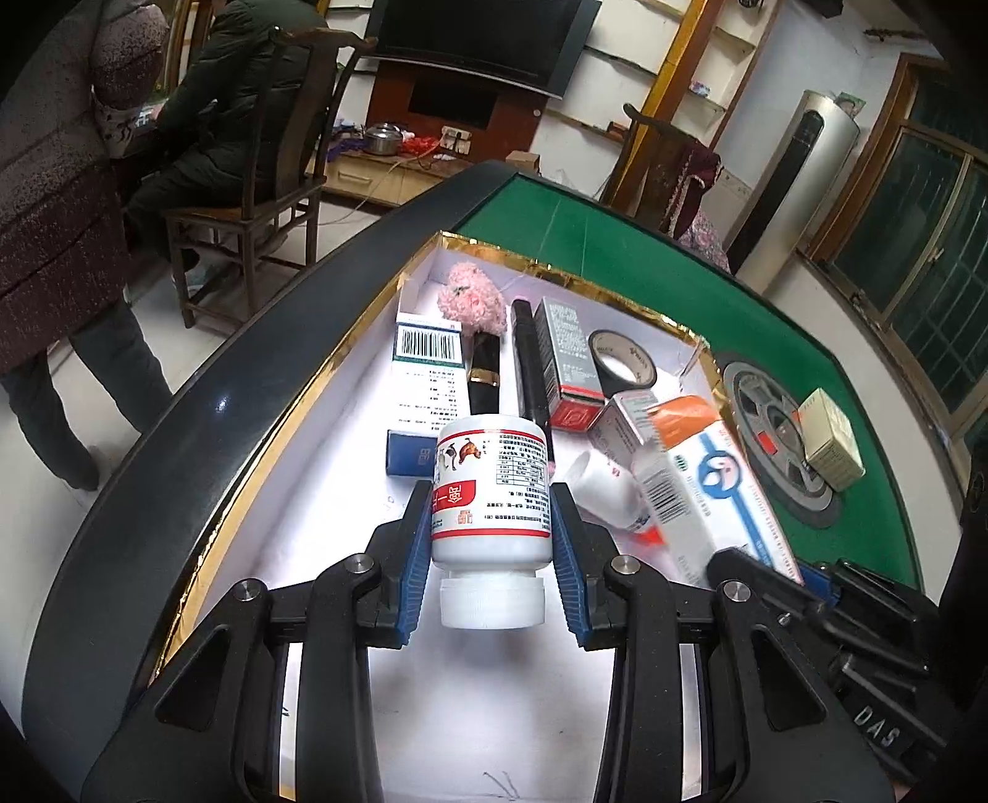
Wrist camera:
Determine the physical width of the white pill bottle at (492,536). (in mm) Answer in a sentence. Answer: The width across the white pill bottle at (492,536) works out to 32 mm.
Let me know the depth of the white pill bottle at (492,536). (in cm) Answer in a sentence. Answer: The range from the camera to the white pill bottle at (492,536) is 9.1 cm.
